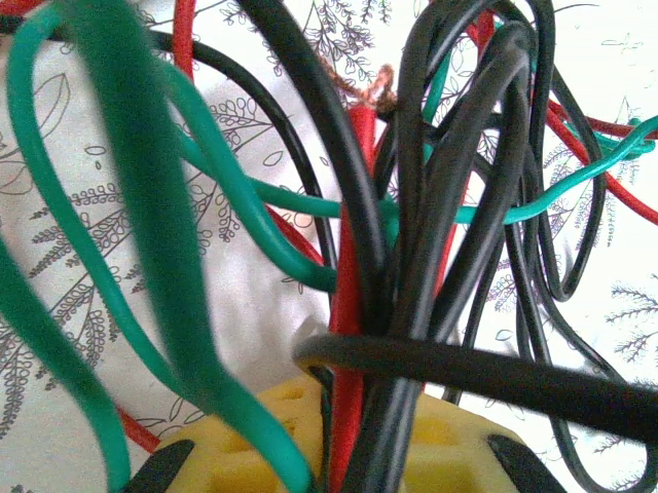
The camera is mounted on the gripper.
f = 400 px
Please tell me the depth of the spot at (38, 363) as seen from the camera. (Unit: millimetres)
88
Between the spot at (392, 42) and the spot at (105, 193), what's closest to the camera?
spot at (105, 193)
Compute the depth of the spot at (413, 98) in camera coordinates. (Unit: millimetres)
61
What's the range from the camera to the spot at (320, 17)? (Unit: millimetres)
124
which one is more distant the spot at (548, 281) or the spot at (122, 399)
spot at (548, 281)
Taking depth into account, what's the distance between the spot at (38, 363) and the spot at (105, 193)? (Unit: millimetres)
41
